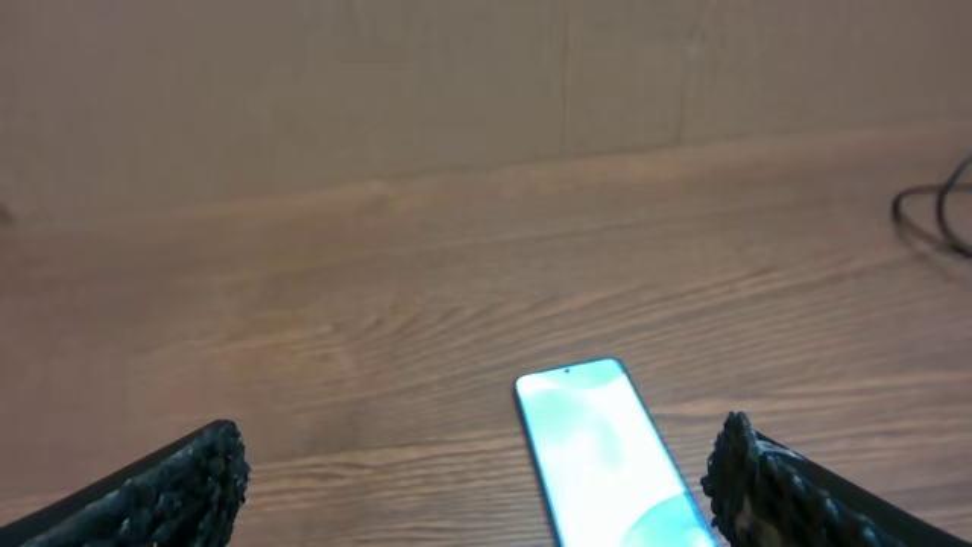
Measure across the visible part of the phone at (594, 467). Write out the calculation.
Real size ≈ 7.4 cm
Opposite edges: (542, 483), (664, 447)
Size in pixels = sqrt((664 - 542)^2 + (483 - 447)^2) = 127 px
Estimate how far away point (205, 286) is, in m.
0.458
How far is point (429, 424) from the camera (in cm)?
31.9
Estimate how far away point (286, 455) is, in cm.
30.8
